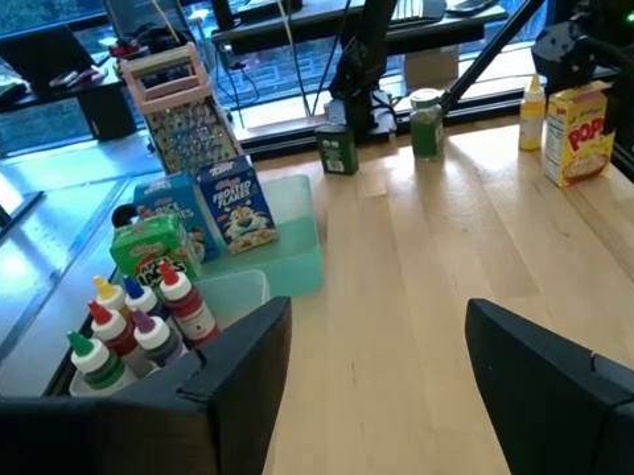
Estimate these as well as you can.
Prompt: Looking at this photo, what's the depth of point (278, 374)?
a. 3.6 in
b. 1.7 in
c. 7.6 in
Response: a. 3.6 in

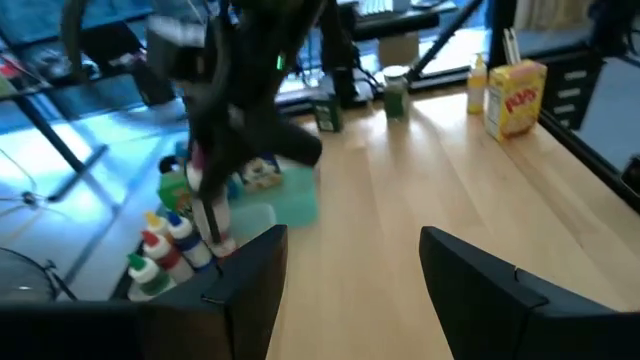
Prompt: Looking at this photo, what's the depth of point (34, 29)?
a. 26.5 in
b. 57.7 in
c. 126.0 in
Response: c. 126.0 in

